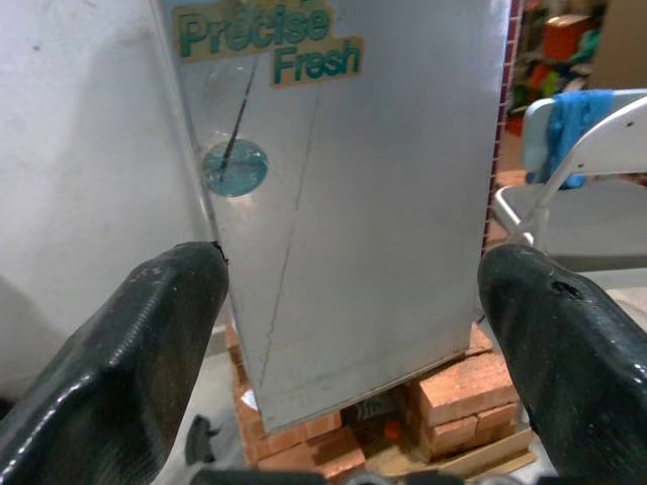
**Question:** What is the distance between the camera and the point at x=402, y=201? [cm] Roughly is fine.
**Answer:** 60 centimeters

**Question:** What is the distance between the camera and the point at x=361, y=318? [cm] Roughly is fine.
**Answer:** 67 centimeters

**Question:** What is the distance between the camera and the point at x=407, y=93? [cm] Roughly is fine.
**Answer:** 53 centimeters

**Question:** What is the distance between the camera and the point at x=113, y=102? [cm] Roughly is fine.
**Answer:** 85 centimeters

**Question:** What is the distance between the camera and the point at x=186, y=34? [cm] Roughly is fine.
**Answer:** 40 centimeters

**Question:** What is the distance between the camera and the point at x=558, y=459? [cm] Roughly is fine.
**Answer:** 7 centimeters

